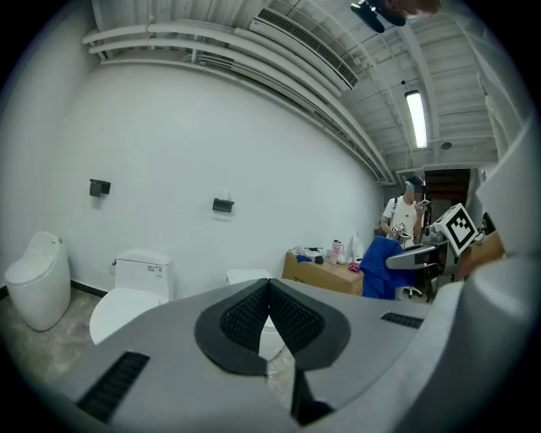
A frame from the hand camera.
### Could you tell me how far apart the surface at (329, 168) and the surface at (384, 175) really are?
Roughly 2138 mm.

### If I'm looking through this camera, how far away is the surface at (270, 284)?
Roughly 100 mm.

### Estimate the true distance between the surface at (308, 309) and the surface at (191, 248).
Roughly 1191 mm.

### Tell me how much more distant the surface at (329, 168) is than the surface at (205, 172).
Roughly 771 mm.

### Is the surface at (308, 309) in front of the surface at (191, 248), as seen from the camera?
Yes.

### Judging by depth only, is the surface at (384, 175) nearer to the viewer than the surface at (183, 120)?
No.

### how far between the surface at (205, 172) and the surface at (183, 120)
Roughly 552 mm.

